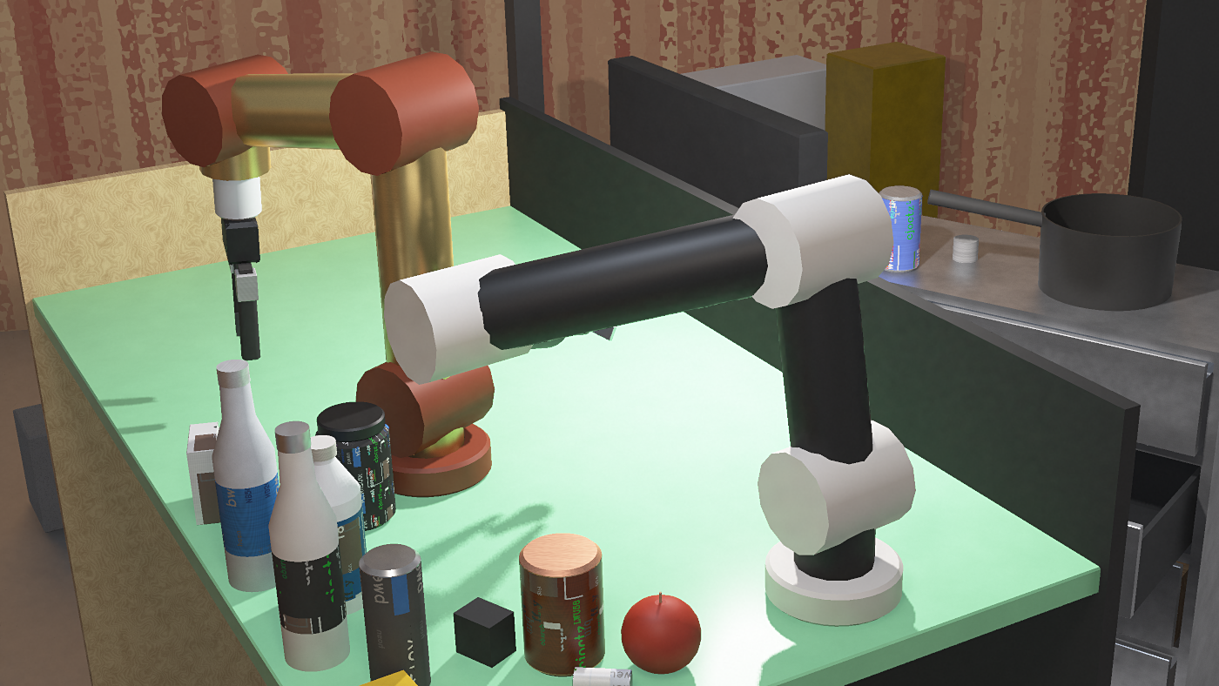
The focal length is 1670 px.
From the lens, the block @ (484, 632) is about 1.50 metres away.
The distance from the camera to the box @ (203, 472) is 1.75 metres.
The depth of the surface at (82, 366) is 2.18 metres.
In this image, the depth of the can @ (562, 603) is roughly 1.46 metres.
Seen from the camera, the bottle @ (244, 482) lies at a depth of 1.60 metres.
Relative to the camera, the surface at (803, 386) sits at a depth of 1.51 metres.
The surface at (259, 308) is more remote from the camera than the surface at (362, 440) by 0.64 metres.
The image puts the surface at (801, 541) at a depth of 1.55 metres.
